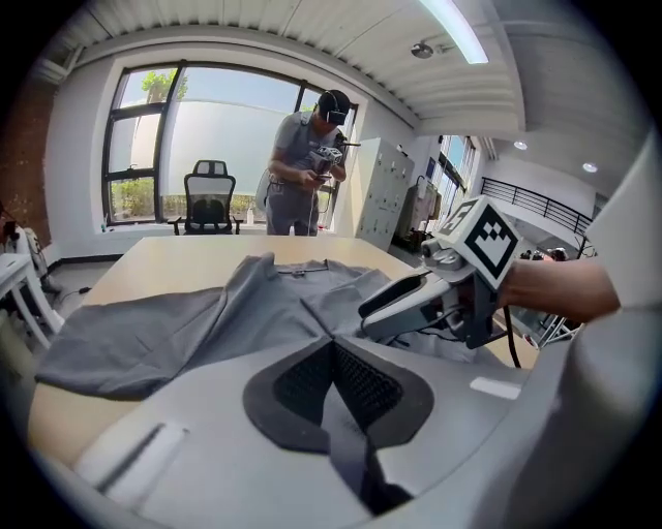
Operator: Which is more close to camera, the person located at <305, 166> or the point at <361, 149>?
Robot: the person located at <305, 166>
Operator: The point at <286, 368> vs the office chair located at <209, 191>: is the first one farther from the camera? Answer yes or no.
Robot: no
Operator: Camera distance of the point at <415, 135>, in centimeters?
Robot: about 233.8cm
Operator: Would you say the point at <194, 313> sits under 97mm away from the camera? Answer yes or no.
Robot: no
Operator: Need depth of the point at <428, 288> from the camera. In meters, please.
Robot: about 0.141m
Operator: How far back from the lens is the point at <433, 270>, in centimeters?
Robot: about 16.2cm
